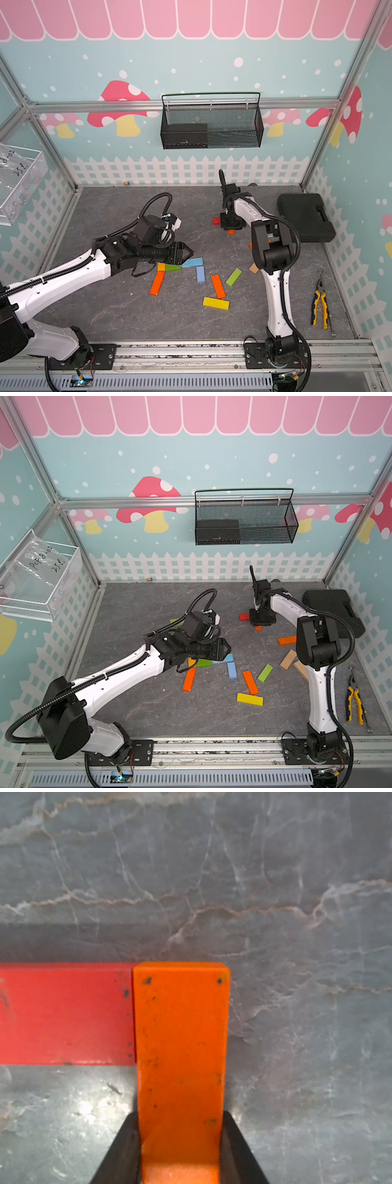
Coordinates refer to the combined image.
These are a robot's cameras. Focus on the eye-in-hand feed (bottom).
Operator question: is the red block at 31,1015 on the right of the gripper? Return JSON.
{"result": false}
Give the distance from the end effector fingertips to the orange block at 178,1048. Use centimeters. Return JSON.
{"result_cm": 4.2}
